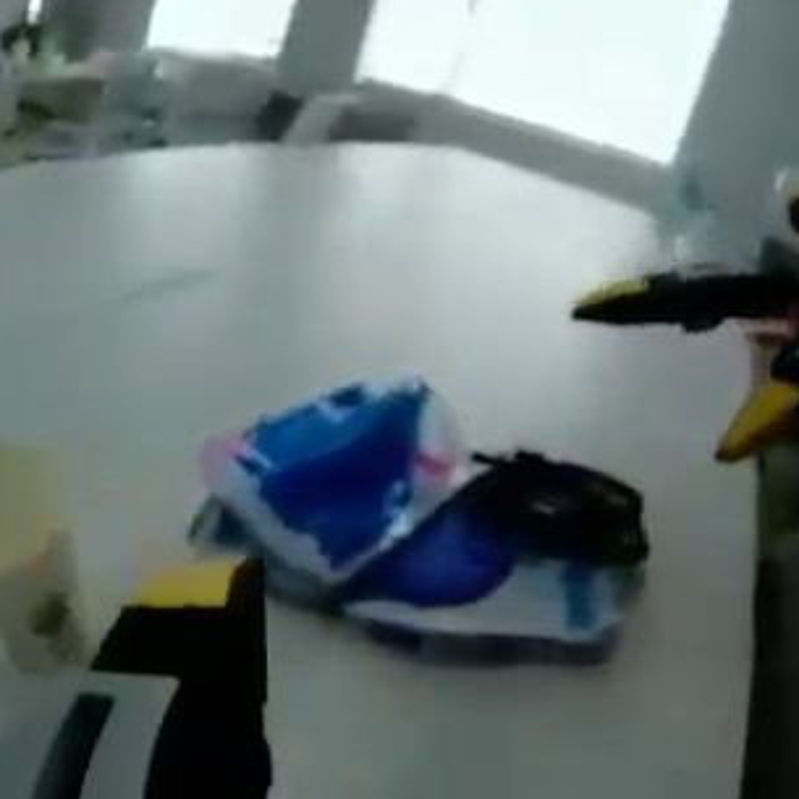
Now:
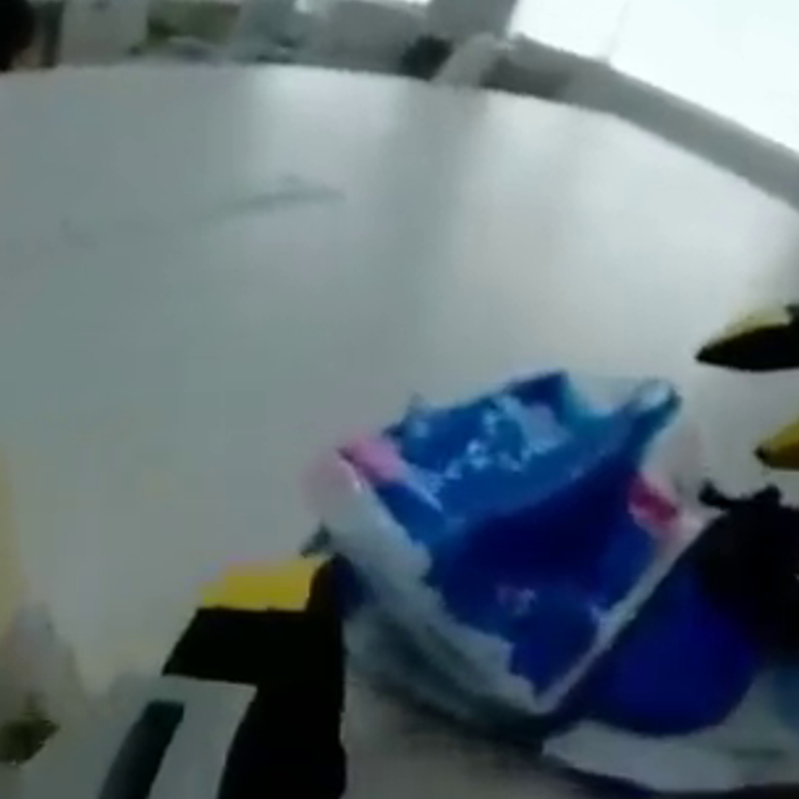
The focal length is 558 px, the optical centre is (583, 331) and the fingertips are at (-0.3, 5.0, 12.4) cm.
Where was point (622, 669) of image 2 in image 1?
[405, 565]
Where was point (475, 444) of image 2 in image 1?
[295, 426]
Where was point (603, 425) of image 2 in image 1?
[378, 409]
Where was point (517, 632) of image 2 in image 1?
[323, 534]
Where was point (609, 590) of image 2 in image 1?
[391, 514]
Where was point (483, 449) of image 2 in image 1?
[300, 429]
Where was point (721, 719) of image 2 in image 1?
[484, 596]
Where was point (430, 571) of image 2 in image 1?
[266, 495]
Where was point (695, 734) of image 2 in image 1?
[463, 606]
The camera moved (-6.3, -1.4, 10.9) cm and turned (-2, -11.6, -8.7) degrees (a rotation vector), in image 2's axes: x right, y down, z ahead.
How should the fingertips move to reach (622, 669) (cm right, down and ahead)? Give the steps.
Same point in image 1: (405, 565)
Lens distortion: too large to triangulate
Depth ≈ 15.3 cm
Right of the camera ≈ 1.2 cm
Down from the camera ≈ 10.7 cm
From the fingertips = (right, down, depth) − fingertips = (1.2, 10.7, 15.3) − (-0.3, 5.0, 12.4) = (1.5, 5.7, 2.9) cm
Between the fingers? no
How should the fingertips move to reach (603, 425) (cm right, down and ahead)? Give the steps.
Same point in image 1: (378, 409)
Lens distortion: too large to triangulate
Depth ≈ 19.2 cm
Right of the camera = (x − centre x) × depth / focal length = (603 − 583) × 19.2 / 558 = 0.7 cm
Down from the camera = (y − centre y) × depth / focal length = (425 − 331) × 19.2 / 558 = 3.2 cm
From the fingertips = (right, down, depth) − fingertips = (0.7, 3.2, 19.2) − (-0.3, 5.0, 12.4) = (1.0, -1.8, 6.8) cm
Between the fingers? no
